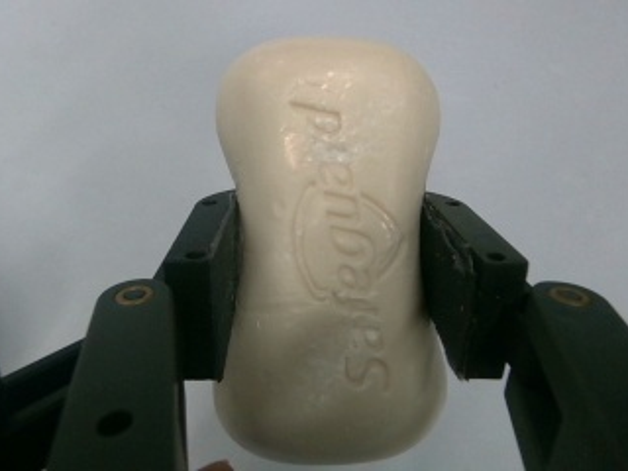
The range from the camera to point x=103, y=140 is 0.178 m.
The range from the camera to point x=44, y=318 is 0.165 m.
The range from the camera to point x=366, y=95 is 0.076 m.
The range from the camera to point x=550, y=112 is 0.202 m.
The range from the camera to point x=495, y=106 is 0.199 m.
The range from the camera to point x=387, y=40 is 0.198 m.
